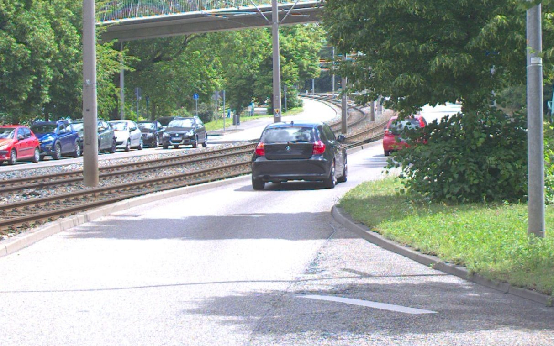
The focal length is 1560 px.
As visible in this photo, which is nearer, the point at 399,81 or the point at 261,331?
the point at 261,331

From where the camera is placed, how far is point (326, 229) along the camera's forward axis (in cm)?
2156

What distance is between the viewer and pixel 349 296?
44.5ft

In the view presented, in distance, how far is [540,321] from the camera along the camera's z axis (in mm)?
11966

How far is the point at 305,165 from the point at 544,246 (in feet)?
53.6

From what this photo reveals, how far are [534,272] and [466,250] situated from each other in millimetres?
1879

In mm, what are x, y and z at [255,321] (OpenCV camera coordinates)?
(-156, 1100, 11723)

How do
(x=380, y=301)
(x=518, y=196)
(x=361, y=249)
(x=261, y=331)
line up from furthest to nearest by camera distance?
1. (x=518, y=196)
2. (x=361, y=249)
3. (x=380, y=301)
4. (x=261, y=331)

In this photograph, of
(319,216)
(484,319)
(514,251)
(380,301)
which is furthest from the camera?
(319,216)

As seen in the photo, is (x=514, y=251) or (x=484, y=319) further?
(x=514, y=251)

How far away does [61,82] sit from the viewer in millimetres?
67424

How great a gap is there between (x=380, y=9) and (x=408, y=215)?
2.94 metres

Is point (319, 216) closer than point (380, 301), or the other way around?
point (380, 301)

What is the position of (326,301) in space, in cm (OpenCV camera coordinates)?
(41, 106, 1291)

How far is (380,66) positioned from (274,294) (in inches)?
361

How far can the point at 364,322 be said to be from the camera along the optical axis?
11.7 metres

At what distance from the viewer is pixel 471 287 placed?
1438 cm

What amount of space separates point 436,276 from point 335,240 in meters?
4.37

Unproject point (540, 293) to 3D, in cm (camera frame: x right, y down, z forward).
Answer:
(223, 102, 1331)

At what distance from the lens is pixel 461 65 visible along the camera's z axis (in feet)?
70.2

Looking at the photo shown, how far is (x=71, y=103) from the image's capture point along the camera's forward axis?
7738 cm

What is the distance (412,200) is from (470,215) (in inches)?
128

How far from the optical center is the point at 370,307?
41.2ft
